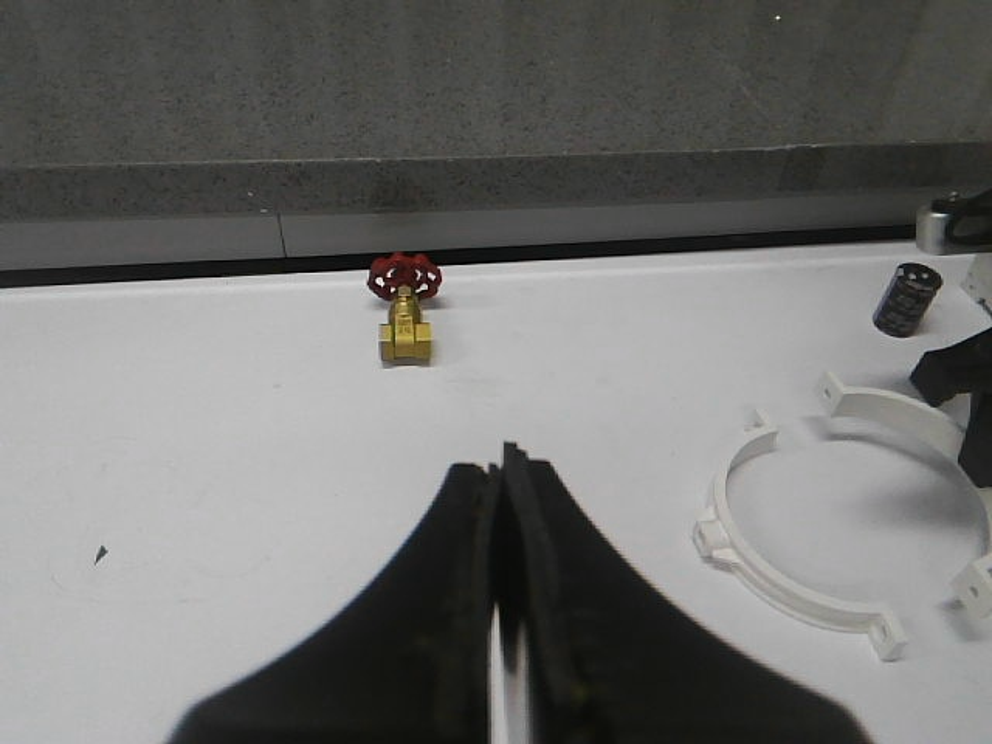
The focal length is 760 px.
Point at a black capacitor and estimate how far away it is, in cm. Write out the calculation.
Pixel: (915, 285)
Edges: (890, 335), (924, 266)
Size in the image = √((924 - 890)² + (335 - 266)²) = 77 px
True size ≈ 5.3 cm
Depth = focal length · true size / size in the image = 760 · 5.3 / 77 = 52.3 cm
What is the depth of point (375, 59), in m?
0.604
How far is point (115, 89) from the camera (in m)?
0.575
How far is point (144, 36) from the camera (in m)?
0.575
